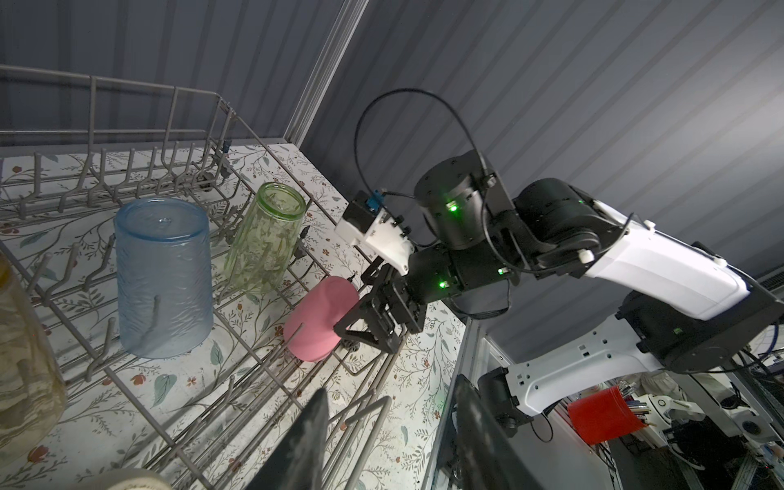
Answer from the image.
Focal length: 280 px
**Question:** Can you estimate how long the blue cup at column 161, row 227 is?
**Answer:** 0.153m

